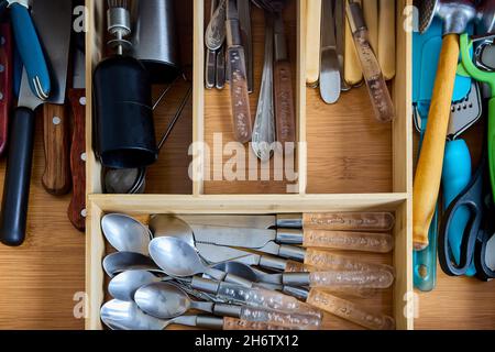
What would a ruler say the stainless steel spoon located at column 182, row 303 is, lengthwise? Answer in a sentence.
Measured end to end, the stainless steel spoon located at column 182, row 303 is approximately 16.9 cm.

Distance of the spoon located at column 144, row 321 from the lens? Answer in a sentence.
In this image, the depth of the spoon located at column 144, row 321 is roughly 84.1 cm.

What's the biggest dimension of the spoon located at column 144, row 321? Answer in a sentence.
The real-world length of the spoon located at column 144, row 321 comes to approximately 16.7 cm.

